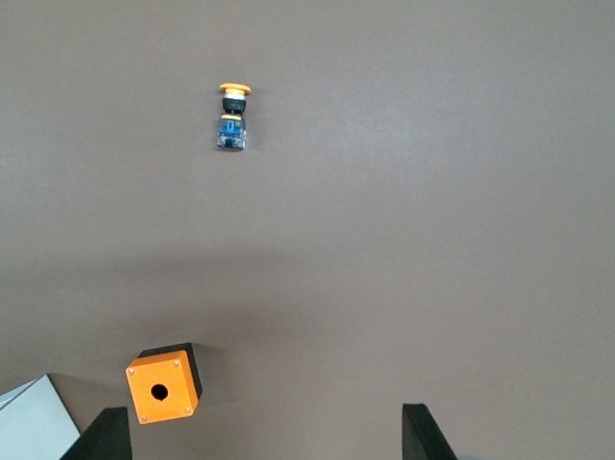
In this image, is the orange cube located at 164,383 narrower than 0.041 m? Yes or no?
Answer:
No.
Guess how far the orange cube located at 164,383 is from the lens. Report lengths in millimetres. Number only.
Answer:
586
